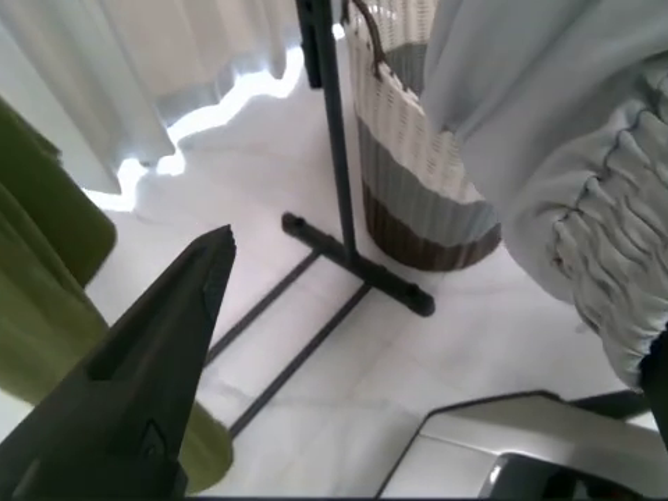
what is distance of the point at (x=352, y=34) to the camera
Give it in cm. around 65.2 cm
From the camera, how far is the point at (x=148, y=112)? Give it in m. around 1.146 m
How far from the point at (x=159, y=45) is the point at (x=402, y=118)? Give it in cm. around 81.0 cm
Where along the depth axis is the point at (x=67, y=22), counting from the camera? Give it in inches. around 37.8 in
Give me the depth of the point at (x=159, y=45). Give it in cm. around 115.5 cm
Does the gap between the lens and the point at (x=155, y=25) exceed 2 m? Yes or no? no
